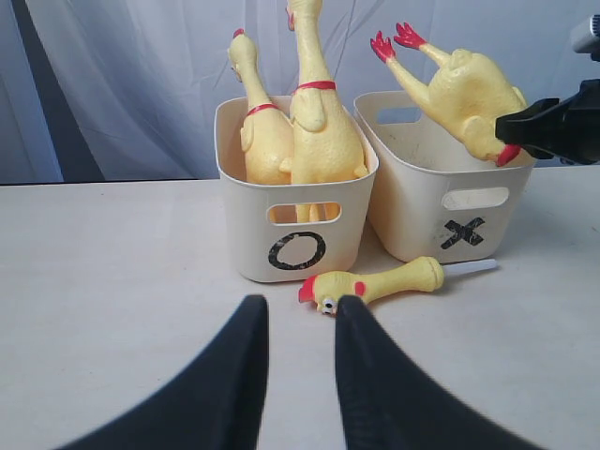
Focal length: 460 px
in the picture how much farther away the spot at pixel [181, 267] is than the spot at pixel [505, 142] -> Around 13.0 centimeters.
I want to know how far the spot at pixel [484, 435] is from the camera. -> Around 6.2 centimeters.
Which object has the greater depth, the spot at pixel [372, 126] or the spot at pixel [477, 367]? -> The spot at pixel [372, 126].
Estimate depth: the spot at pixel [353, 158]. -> Around 52.0 centimeters.
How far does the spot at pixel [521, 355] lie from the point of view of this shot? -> Around 47.3 centimeters.
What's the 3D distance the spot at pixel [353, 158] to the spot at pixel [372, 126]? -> Around 20.5 centimeters.
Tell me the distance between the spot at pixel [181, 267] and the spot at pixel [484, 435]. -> Around 53.3 centimeters.
